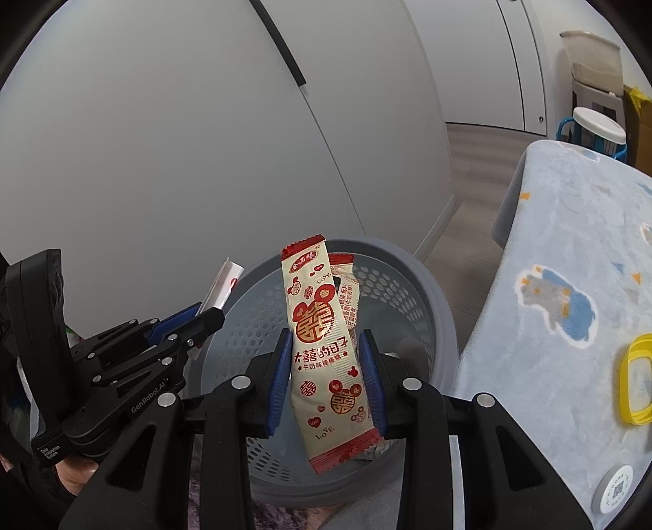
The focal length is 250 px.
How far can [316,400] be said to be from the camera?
97 millimetres

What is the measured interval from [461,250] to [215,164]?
2.517 feet

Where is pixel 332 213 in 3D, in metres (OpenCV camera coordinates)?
(0.011, -0.116, 0.474)

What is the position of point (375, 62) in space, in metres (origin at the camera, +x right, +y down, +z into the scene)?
(0.109, -0.467, 0.401)

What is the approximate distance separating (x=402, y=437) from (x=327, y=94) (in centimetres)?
48.0

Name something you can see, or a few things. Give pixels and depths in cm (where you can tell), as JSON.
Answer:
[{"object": "yellow lid", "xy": [636, 379]}, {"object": "red-and-cream snack wrapper", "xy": [326, 351], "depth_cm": 10.7}]

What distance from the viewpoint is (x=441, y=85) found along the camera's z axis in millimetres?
1198

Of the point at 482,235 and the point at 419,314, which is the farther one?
the point at 482,235

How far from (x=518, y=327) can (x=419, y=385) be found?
0.13m

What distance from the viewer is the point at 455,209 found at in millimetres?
881

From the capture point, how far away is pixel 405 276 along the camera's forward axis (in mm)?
215

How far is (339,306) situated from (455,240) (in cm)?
82.2

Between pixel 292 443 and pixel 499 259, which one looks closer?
pixel 292 443

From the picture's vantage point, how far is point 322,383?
0.327 feet

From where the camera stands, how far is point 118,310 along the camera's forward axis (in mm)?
257

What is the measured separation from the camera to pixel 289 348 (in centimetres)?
10.9

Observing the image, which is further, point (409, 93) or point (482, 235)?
point (482, 235)

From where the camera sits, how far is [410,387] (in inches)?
2.85
